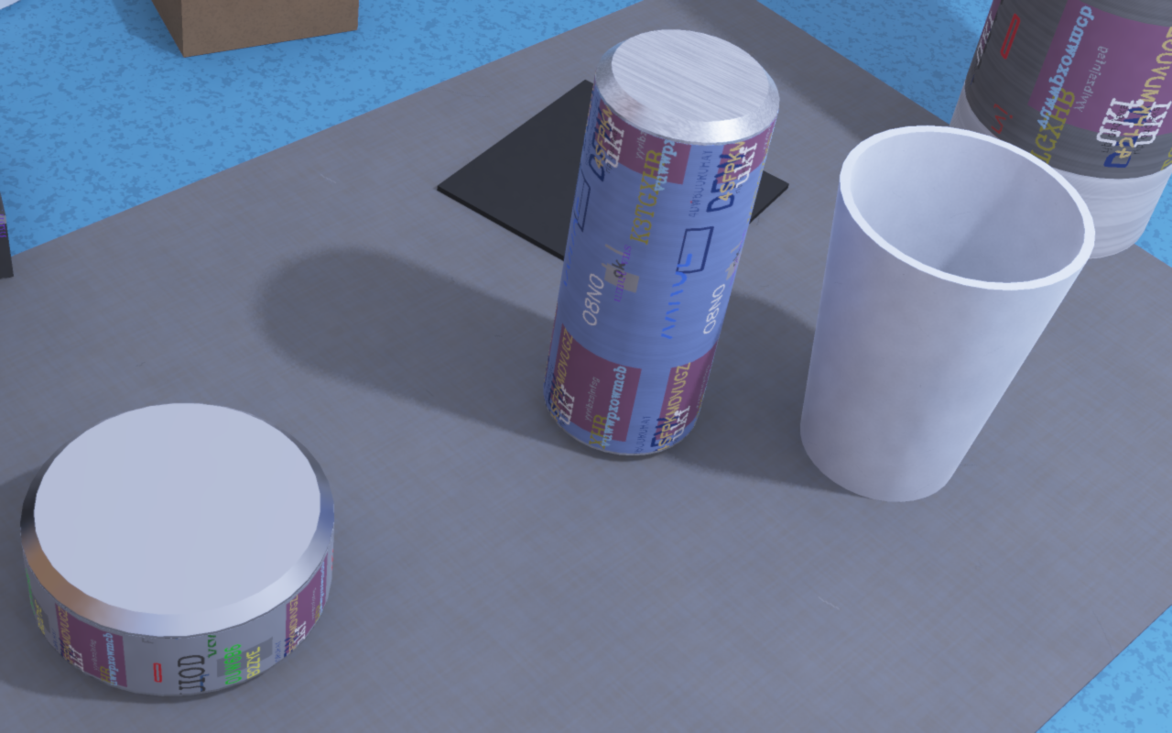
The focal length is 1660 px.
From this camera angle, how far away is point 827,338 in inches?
20.46

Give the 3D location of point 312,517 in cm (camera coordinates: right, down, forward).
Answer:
(-7.6, 4.2, 46.3)

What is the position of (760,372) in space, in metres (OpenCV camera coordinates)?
(0.061, 0.002, 0.583)

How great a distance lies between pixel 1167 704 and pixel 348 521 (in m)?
0.255

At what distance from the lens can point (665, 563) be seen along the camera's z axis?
1.689ft

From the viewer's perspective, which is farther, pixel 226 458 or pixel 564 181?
pixel 564 181

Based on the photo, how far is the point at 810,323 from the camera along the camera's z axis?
60.5 centimetres

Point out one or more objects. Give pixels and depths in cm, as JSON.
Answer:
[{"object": "can", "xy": [178, 548], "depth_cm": 44.9}]

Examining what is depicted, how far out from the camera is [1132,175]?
0.628 meters

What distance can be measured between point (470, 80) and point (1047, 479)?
0.934ft

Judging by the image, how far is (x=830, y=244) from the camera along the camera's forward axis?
0.508 meters

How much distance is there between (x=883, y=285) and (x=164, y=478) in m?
0.212

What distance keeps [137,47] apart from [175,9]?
24 mm

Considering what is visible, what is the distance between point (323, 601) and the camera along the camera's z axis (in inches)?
18.74

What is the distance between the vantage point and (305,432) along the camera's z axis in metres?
0.534

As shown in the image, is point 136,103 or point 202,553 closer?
point 202,553

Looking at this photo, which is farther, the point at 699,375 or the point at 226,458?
the point at 699,375

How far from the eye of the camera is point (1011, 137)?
0.631 m
